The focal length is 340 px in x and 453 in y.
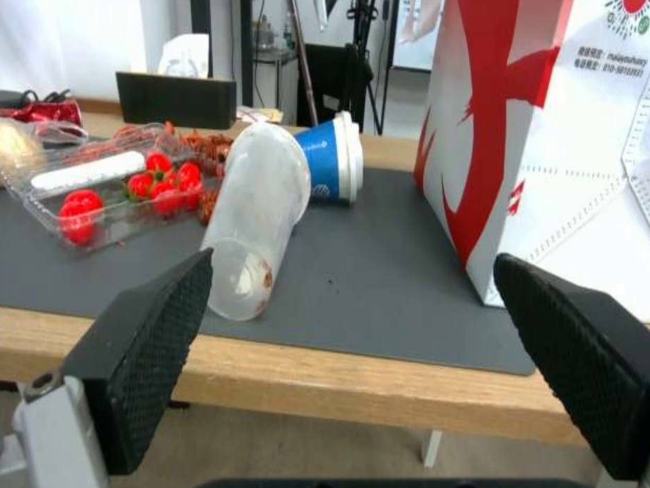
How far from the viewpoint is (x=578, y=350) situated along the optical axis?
8.3 centimetres

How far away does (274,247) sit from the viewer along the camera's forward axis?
10.68 inches

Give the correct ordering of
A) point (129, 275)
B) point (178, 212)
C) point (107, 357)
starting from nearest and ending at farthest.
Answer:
point (107, 357)
point (129, 275)
point (178, 212)

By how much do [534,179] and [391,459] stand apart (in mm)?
985

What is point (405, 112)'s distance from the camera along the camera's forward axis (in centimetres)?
264.7

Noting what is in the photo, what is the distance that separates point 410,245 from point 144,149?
395 mm

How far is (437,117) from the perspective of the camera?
41.5 cm

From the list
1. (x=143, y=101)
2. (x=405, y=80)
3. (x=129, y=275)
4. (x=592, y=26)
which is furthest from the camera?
(x=405, y=80)

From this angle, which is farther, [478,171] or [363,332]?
[478,171]

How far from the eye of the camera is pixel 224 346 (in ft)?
0.813

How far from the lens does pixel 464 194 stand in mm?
340

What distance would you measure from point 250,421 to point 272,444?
0.354 feet

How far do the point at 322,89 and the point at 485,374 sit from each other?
266.4cm

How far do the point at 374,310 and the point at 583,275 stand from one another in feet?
0.592

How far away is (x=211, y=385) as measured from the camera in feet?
0.758

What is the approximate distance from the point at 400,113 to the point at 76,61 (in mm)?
2248

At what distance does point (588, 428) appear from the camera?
82 millimetres

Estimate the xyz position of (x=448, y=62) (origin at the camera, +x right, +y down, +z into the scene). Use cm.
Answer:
(13.6, -14.9, 37.6)

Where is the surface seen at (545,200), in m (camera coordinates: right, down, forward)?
(0.175, -0.026, 0.270)

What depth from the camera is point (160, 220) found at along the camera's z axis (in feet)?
1.232

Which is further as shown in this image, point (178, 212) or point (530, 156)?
point (178, 212)

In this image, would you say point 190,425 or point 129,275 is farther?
point 190,425

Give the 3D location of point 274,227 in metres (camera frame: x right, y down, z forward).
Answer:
(-0.041, -0.010, 0.278)
